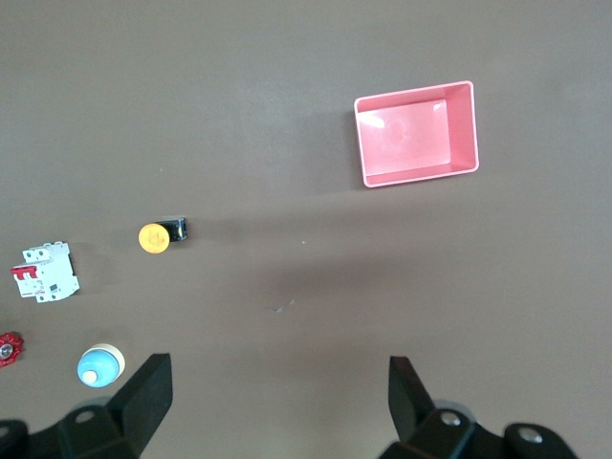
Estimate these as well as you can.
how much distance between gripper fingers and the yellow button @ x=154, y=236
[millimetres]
359
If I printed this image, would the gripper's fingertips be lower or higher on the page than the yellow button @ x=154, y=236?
lower
